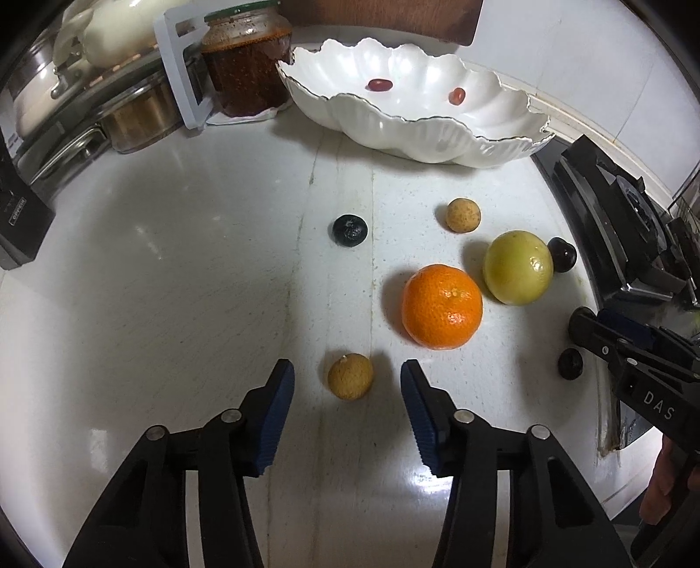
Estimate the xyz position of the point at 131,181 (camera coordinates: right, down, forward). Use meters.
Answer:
(-0.244, -0.130, 0.210)

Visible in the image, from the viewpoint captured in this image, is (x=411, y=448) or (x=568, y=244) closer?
(x=411, y=448)

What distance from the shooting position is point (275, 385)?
0.096 metres

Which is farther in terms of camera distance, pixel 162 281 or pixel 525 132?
pixel 525 132

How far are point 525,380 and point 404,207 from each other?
0.490 feet

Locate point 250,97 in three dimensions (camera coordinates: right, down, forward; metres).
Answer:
(-0.107, -0.221, 0.224)

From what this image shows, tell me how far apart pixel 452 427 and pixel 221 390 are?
4.74 inches

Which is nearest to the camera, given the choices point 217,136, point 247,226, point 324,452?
point 324,452

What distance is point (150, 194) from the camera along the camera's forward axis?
0.198 metres

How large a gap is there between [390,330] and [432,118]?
13.3cm

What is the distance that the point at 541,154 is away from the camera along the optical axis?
0.249m

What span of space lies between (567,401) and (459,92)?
0.366 meters

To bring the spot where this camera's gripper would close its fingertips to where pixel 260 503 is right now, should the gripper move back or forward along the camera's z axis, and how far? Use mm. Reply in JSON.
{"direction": "back", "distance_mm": 24}

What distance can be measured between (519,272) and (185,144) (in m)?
0.342

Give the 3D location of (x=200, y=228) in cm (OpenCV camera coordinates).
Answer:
(-11.2, -5.2, 17.9)

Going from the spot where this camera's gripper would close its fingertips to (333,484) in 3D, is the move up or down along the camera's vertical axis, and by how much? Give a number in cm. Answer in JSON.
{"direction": "down", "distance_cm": 6.2}

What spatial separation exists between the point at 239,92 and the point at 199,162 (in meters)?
0.095

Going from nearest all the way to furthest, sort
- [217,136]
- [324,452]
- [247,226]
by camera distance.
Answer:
[324,452] → [247,226] → [217,136]

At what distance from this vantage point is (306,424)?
12.8 centimetres

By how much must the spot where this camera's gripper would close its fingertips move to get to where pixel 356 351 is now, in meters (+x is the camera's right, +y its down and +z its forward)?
(0.005, -0.005, 0.014)

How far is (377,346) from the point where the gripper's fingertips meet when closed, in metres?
0.024

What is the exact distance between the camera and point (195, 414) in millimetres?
125

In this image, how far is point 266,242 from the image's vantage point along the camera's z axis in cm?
17.3

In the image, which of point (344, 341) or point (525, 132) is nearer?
point (344, 341)

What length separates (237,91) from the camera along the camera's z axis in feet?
0.698

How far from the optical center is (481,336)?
15.0 centimetres

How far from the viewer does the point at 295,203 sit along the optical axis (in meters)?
0.189
